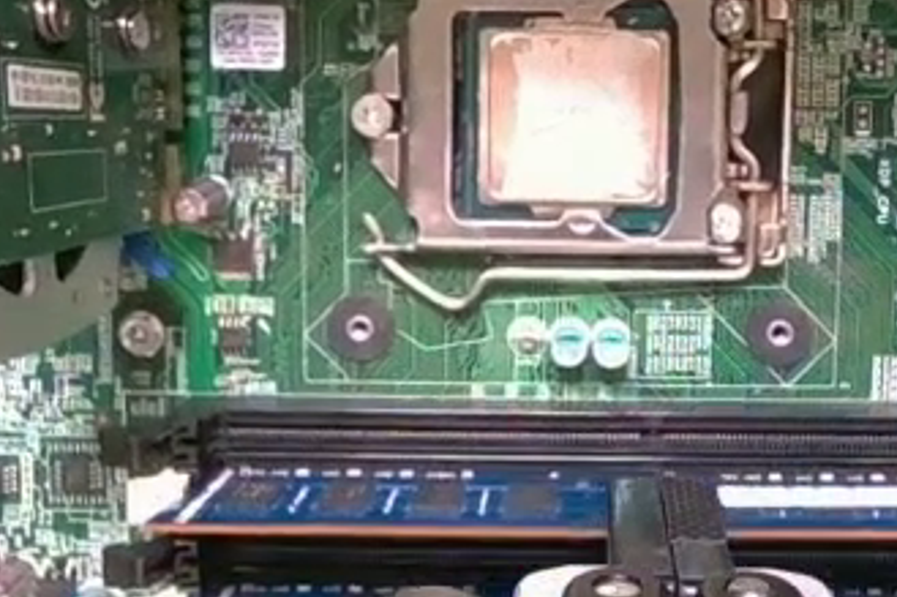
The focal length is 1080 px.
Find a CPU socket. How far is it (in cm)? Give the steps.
Position in the image: (557, 126)
Opposite edges: (372, 147), (786, 139)
Span in pixels = √((786 − 372)² + (147 − 139)²) = 414 px
Real span ≈ 7.3 cm
Distance from the camera = focal length × real span / span in pixels = 1080 × 7.3 / 414 = 19.0 cm
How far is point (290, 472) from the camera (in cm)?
18.4
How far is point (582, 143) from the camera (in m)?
0.186
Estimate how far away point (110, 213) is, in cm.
16.0
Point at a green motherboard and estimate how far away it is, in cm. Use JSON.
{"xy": [601, 50], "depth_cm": 18.4}
